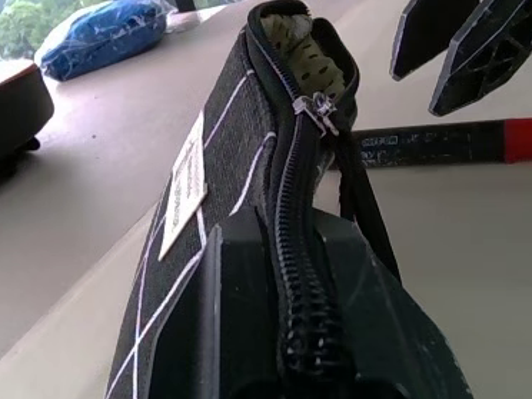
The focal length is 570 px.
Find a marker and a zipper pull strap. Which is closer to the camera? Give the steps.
Marker: at (509, 142), depth: about 22.7 cm
Zipper pull strap: at (315, 106), depth: about 11.0 cm
Depths: 11.0 < 22.7
Answer: zipper pull strap
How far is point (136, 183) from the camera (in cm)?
33.8
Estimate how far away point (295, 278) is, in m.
0.070
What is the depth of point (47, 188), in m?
0.377
